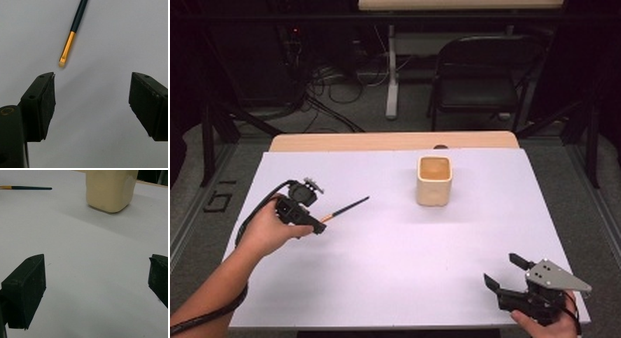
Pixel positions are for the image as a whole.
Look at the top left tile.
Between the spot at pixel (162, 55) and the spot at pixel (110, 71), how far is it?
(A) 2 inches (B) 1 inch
A
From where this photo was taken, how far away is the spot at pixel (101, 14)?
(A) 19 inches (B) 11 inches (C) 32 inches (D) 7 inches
D
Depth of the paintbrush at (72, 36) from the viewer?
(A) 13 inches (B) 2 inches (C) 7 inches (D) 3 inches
C
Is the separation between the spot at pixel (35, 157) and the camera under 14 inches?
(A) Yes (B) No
A
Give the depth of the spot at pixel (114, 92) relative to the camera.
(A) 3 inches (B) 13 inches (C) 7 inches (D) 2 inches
C
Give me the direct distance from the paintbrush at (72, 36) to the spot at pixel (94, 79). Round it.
2 inches
